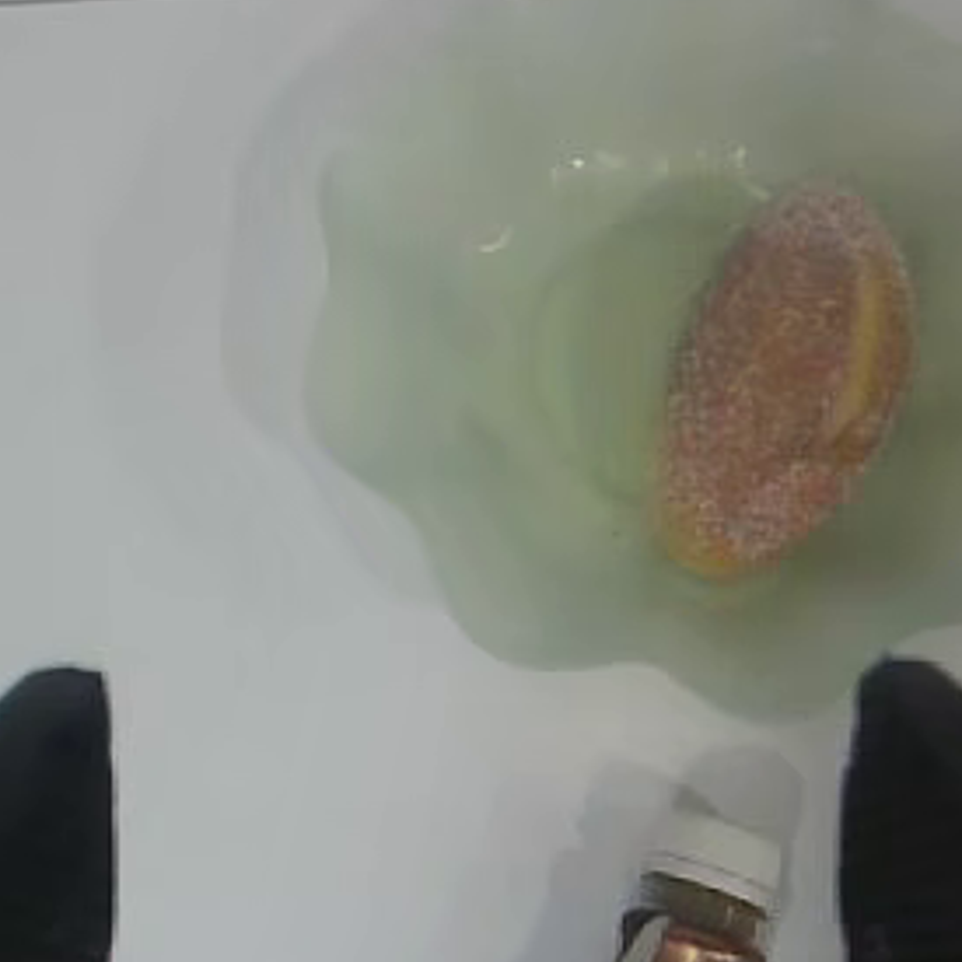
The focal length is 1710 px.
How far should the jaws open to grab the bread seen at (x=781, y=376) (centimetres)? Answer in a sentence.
Edge to edge, the bread seen at (x=781, y=376) spans 5.9 centimetres.
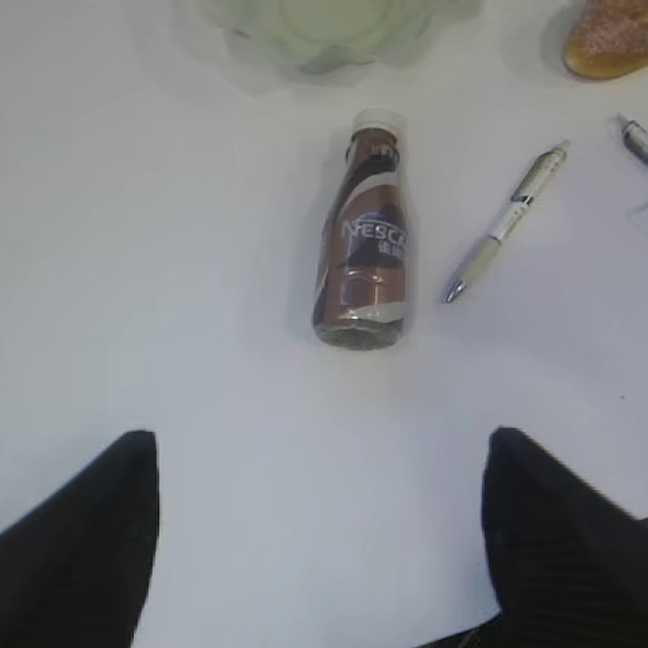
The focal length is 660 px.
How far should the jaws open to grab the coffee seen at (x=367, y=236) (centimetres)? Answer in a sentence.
Edge to edge, the coffee seen at (x=367, y=236) spans 5.4 centimetres.
